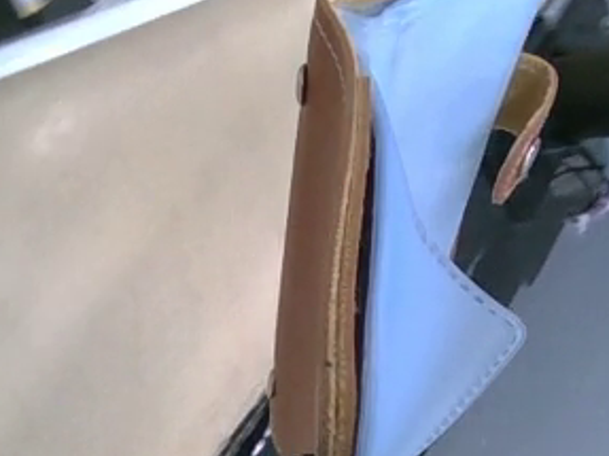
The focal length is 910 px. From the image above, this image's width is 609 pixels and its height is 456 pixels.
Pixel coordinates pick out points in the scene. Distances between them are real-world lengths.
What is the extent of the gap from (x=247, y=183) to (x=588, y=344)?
36.5cm

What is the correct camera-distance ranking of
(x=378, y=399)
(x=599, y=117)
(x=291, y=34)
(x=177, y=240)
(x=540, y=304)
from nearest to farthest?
(x=378, y=399), (x=177, y=240), (x=291, y=34), (x=599, y=117), (x=540, y=304)

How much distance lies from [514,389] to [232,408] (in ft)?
0.81

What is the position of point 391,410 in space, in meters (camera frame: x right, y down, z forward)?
(0.012, 0.024, 0.119)

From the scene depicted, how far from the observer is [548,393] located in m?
0.65

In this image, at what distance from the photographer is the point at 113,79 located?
39.4 cm

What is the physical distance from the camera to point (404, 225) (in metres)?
0.12

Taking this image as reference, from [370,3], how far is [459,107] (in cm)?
3.8

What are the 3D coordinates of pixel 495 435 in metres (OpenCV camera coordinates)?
(0.129, 0.140, 0.595)

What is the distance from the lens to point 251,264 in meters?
0.45

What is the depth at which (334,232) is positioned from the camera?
0.387ft

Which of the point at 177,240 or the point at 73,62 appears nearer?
the point at 73,62

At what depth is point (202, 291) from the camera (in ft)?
1.41

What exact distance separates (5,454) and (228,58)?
0.20 metres

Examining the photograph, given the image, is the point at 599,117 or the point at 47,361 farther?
the point at 599,117

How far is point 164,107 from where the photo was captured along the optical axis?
0.41m

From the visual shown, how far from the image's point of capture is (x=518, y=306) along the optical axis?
612 mm

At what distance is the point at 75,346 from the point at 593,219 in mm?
444

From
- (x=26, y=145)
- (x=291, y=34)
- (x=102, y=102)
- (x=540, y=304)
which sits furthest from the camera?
(x=540, y=304)

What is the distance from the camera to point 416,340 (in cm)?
12.2

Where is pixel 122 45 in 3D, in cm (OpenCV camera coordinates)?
(-7.5, -7.4, 39.8)

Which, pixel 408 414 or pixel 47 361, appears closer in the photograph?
pixel 408 414
